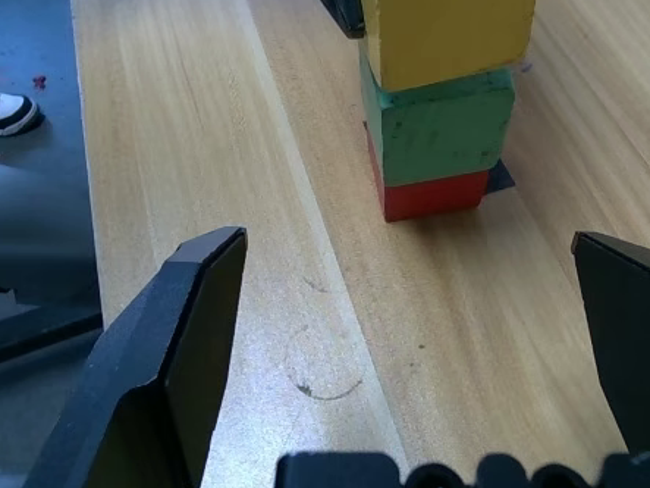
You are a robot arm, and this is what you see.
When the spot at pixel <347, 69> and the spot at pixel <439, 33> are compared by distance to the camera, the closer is the spot at pixel <439, 33>.
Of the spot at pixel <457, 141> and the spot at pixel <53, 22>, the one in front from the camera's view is the spot at pixel <457, 141>.
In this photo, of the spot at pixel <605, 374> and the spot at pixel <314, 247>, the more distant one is the spot at pixel <314, 247>.
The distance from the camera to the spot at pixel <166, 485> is 93 mm.
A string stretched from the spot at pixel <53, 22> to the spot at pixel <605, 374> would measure 1644 mm.
